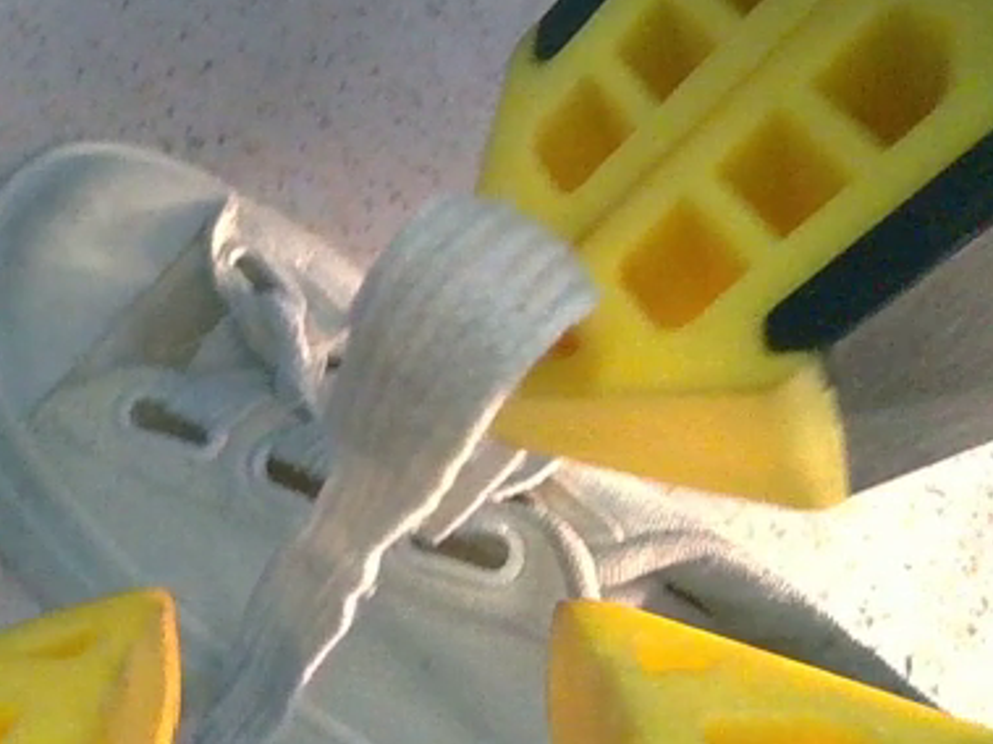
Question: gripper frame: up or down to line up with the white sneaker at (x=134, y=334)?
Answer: down

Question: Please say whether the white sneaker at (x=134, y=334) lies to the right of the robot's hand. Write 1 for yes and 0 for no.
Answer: 0

